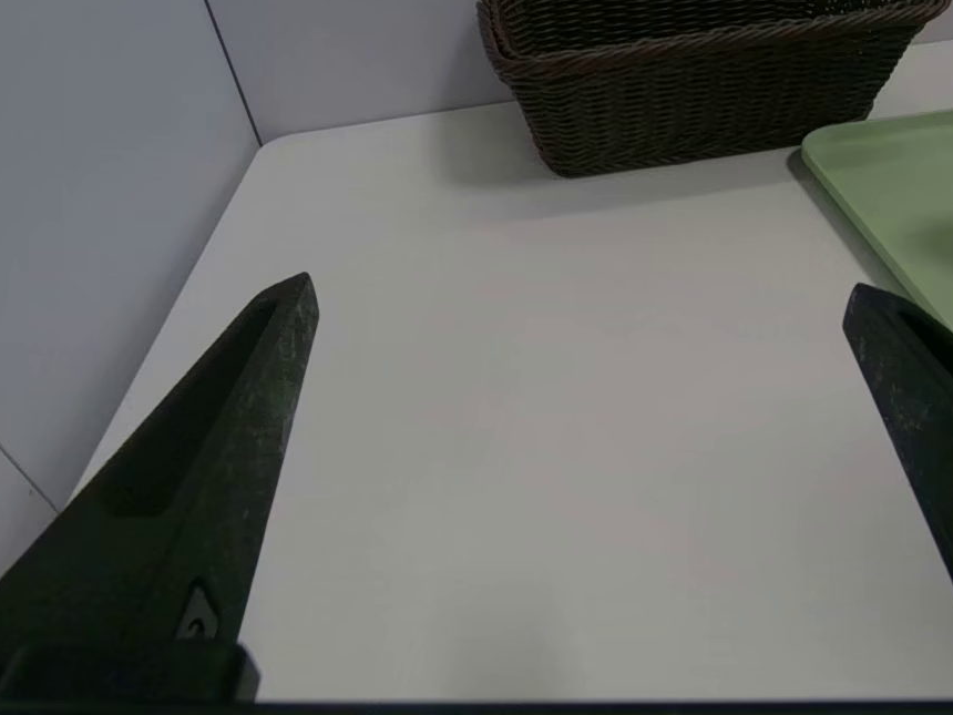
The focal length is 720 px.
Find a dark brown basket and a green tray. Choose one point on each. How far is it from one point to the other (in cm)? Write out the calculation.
Dark brown basket: pixel (685, 53), depth ~ 43.0 cm
Green tray: pixel (921, 186), depth ~ 44.8 cm
Difference across the image ~ 17.2 cm
Depth difference = 44.8 - 43.0 = 1.8 cm
Straight-line distance = sqrt(difference across the image**2 + depth difference**2) = sqrt(17.2**2 + 1.8**2) = 17.3 cm
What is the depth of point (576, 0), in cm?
58.0
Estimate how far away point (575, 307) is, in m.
0.405
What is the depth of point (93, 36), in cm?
42.4
